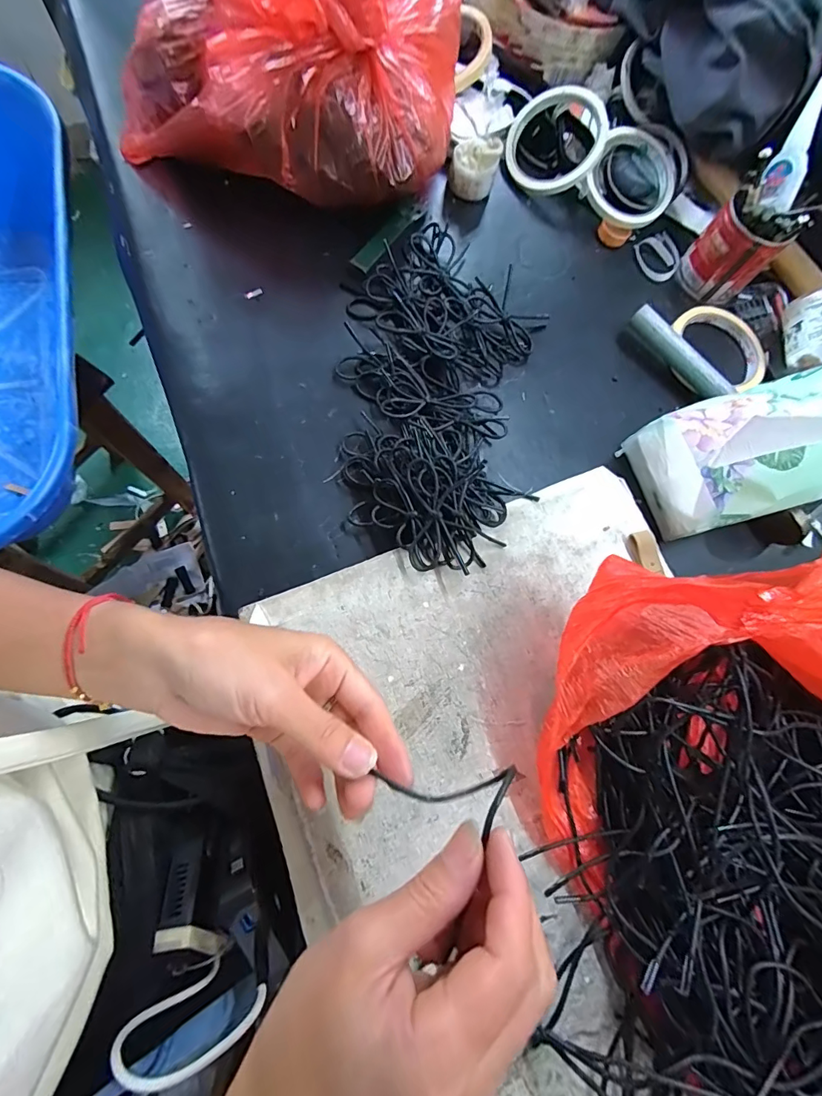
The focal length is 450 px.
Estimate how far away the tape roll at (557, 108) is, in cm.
43.0
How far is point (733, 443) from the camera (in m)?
0.288
